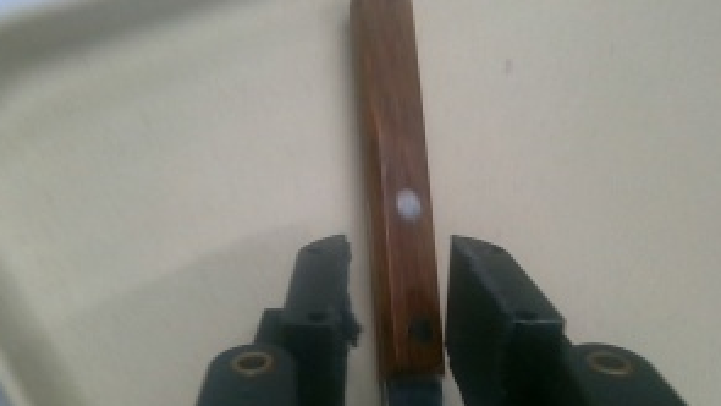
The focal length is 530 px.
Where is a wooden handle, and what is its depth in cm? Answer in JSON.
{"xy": [382, 8], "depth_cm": 12.0}
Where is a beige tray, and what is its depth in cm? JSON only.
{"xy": [125, 145], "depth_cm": 11.3}
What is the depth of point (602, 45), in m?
0.168
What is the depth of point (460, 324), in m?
0.090
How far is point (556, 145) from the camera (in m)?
0.150
